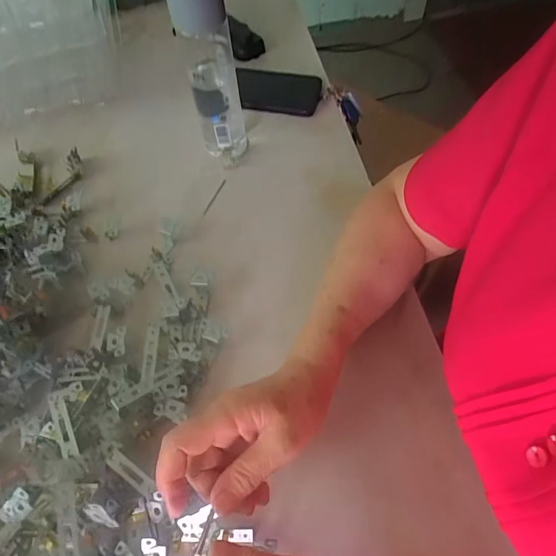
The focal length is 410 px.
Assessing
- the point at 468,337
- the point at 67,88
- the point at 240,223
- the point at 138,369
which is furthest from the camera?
the point at 67,88

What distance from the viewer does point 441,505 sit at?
0.336 metres

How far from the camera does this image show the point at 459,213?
0.342 metres

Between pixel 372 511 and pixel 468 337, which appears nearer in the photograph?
pixel 468 337

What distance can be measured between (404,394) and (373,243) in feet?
0.494

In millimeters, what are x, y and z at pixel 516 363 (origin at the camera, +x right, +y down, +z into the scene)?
(148, 53, 246)

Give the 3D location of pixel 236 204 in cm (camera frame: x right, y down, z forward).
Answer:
(-5.2, -9.2, 53.1)

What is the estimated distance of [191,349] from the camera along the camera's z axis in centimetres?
40.9

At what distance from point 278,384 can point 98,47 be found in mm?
501

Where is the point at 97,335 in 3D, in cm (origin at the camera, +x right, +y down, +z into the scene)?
(-18.7, 6.1, 42.7)

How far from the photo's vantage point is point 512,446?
0.242 meters

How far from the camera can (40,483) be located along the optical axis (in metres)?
0.330

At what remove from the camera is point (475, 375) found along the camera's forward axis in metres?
0.264

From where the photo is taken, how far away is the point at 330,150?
1.882 feet

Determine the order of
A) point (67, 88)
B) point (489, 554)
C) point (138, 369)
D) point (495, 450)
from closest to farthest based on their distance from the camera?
point (495, 450) < point (489, 554) < point (138, 369) < point (67, 88)

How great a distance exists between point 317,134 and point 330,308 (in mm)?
330

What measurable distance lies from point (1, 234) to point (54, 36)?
25.3 centimetres

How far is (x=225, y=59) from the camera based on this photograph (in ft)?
1.696

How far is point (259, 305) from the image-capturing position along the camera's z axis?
1.540 ft

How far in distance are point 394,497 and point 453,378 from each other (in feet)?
0.456

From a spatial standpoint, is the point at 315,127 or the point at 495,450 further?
the point at 315,127

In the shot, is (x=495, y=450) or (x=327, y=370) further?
(x=327, y=370)

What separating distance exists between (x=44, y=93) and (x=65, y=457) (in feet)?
1.609
